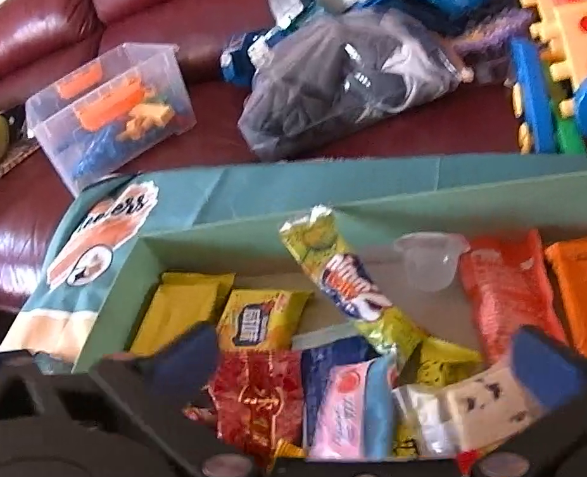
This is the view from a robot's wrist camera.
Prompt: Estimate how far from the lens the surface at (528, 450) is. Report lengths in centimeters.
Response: 5.6 cm.

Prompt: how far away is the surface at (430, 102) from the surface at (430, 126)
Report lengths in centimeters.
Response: 4.8 cm.

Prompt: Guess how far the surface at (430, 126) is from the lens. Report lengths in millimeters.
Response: 515 mm.

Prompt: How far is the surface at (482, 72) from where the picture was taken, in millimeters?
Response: 506 mm.

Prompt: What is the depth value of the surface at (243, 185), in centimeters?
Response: 46.8 cm.

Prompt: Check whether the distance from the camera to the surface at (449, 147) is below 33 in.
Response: Yes.

